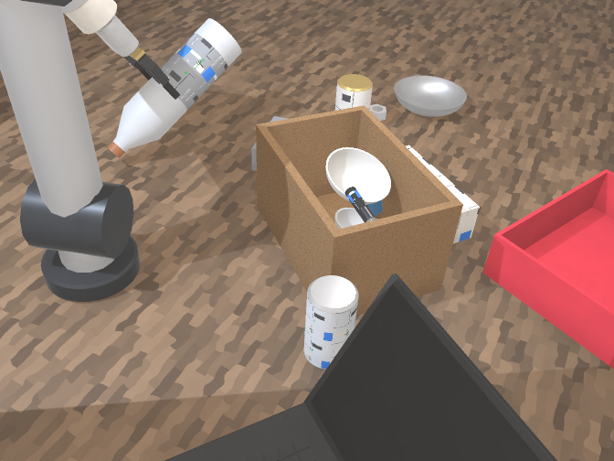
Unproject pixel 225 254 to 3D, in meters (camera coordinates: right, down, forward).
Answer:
(-0.134, 0.040, 0.988)

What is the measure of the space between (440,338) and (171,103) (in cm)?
72.1

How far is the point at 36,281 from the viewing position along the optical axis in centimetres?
92.5

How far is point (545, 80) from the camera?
1538 mm

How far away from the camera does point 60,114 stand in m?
0.73

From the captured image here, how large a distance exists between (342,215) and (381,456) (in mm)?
428

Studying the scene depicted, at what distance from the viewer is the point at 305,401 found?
2.504ft

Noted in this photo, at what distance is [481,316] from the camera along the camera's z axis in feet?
2.97

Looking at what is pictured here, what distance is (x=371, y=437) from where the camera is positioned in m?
0.67

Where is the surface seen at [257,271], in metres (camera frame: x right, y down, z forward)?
(-0.080, 0.065, 0.961)

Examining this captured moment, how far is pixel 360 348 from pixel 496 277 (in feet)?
1.17

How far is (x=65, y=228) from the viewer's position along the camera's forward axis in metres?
0.83

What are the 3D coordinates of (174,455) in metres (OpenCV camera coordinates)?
(-0.157, 0.267, 0.717)

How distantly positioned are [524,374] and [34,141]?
0.71m

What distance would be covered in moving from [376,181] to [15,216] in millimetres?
622

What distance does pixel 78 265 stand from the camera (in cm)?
88.5

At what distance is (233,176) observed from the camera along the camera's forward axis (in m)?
1.16
